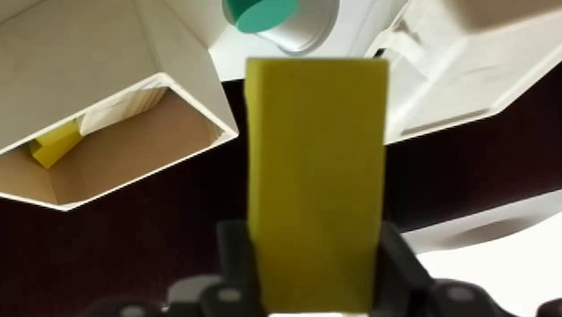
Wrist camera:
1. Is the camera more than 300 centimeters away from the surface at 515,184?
No.
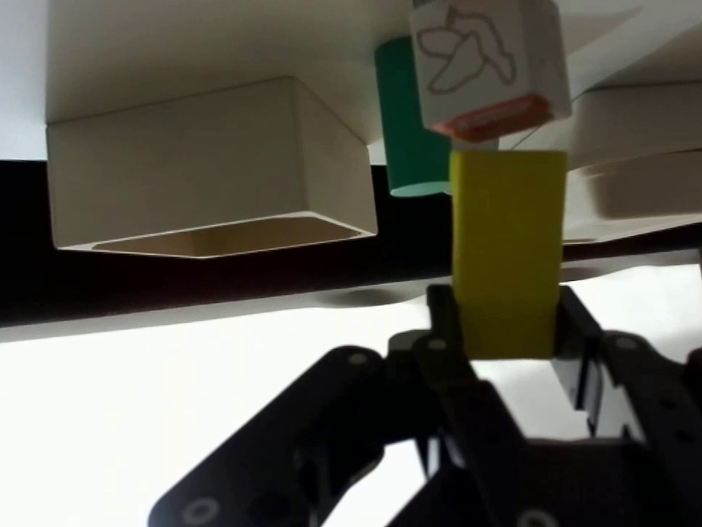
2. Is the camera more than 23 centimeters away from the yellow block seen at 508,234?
No.
